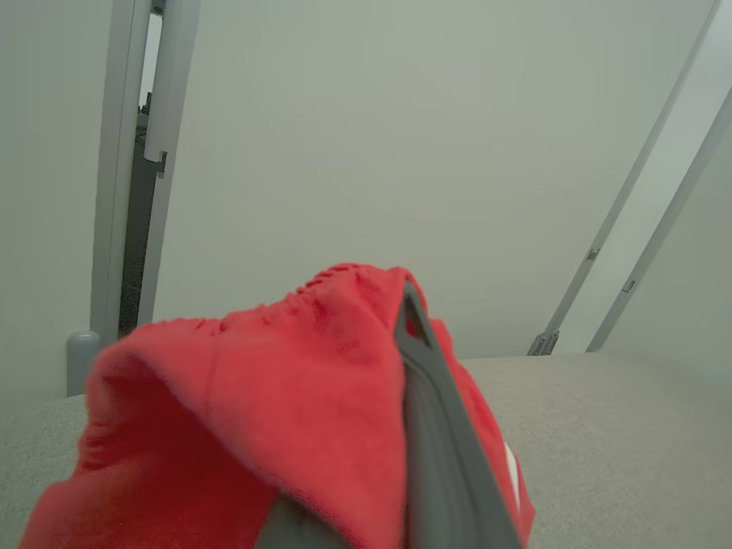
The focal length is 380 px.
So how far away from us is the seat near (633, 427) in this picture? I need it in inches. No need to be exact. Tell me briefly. 19 inches, roughly.
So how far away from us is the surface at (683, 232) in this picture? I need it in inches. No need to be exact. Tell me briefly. 34 inches, roughly.
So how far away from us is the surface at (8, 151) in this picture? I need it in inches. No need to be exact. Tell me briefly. 15 inches, roughly.
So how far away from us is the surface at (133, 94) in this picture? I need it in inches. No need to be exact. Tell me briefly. 16 inches, roughly.
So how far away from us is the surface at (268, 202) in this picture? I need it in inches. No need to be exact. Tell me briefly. 21 inches, roughly.
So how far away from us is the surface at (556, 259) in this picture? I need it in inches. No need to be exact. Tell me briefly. 39 inches, roughly.
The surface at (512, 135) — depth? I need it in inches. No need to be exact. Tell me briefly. Maybe 28 inches.
